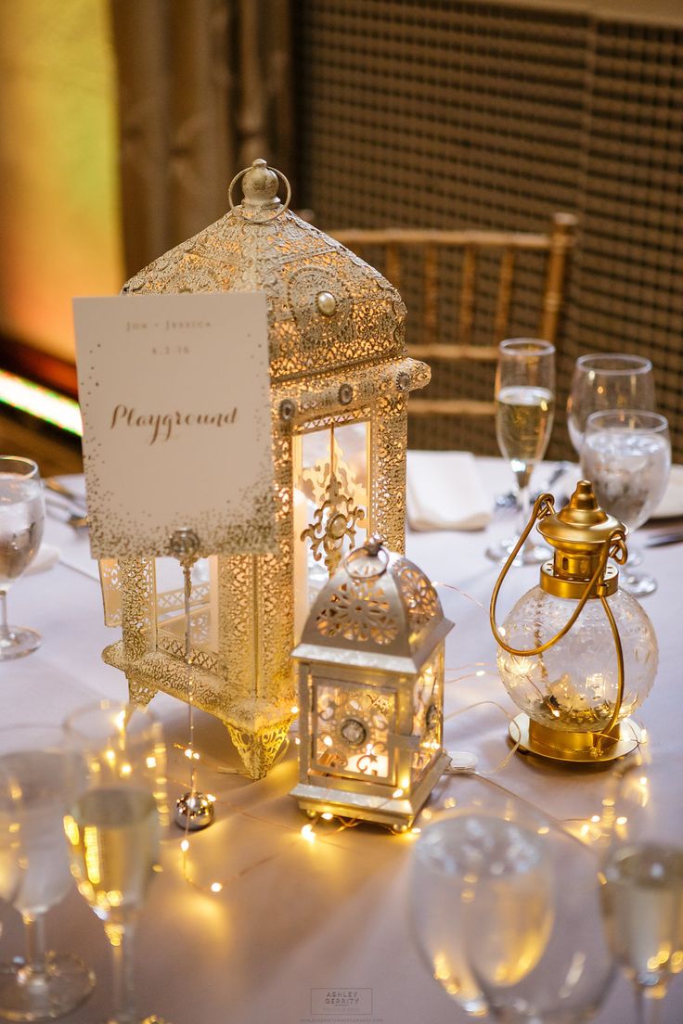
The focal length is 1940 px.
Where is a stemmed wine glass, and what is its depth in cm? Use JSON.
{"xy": [523, 426], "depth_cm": 171.4}
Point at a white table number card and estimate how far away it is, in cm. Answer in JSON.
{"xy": [176, 422], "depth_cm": 123.8}
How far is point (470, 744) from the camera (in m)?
1.370
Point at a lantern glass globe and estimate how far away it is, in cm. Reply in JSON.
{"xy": [577, 660], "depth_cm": 131.5}
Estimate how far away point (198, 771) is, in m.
1.341
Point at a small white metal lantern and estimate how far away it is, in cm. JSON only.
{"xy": [372, 690], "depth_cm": 124.9}
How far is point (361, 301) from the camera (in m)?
1.334
